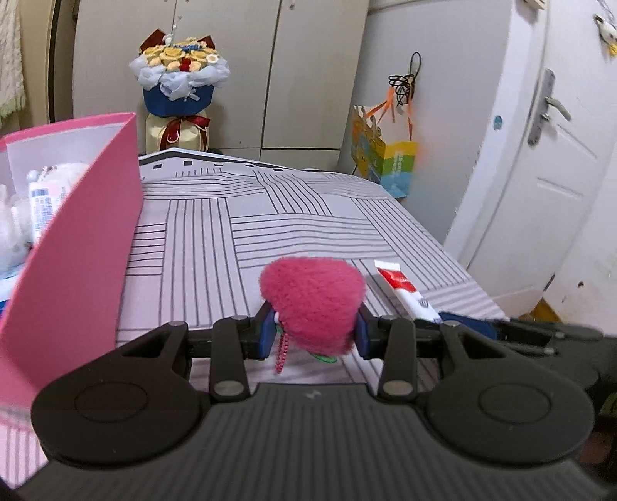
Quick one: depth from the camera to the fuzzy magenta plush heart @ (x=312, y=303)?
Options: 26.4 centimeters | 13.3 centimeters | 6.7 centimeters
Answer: 13.3 centimeters
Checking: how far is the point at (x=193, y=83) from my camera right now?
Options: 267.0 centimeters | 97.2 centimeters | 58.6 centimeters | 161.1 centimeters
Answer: 58.6 centimeters
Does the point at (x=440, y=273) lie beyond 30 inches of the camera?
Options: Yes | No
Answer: No
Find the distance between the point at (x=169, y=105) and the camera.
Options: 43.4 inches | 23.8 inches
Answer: 23.8 inches
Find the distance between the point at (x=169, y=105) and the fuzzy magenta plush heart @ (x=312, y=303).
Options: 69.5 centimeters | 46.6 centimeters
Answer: 69.5 centimeters
